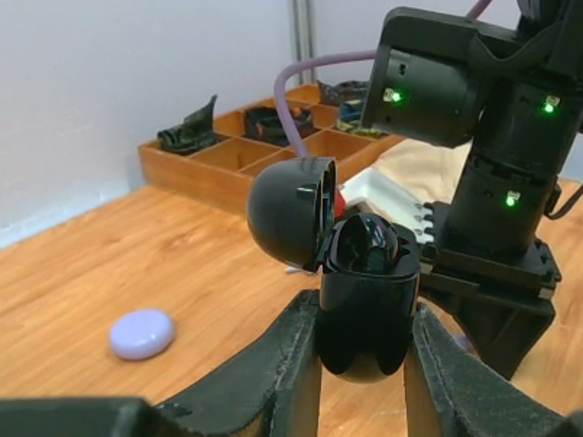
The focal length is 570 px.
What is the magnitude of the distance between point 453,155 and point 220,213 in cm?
27.9

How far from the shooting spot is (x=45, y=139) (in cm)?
68.7

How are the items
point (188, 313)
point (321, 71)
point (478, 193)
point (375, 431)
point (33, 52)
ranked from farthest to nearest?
point (321, 71)
point (33, 52)
point (188, 313)
point (375, 431)
point (478, 193)

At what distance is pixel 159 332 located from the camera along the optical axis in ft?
1.502

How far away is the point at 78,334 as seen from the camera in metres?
0.493

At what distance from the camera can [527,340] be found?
359mm

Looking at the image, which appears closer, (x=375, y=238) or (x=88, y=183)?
(x=375, y=238)

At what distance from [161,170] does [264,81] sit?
0.914ft

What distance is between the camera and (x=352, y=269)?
110mm

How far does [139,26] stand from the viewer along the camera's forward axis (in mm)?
744

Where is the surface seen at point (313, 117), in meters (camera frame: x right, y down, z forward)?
(0.031, -0.134, 0.765)

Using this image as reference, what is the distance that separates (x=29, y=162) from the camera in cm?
67.8

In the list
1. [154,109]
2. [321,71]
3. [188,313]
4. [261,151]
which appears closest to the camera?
[188,313]

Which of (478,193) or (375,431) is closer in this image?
(478,193)

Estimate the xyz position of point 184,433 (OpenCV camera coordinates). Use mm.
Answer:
(-8, 16, 42)

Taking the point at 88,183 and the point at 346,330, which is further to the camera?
the point at 88,183

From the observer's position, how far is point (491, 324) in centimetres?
36.0

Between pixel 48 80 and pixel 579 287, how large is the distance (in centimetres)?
60.2

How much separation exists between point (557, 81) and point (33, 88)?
22.38 inches

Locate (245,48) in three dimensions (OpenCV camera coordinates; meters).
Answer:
(-0.068, -0.258, 0.885)

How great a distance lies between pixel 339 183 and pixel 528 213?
0.344 metres

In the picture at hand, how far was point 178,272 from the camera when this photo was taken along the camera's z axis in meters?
0.567
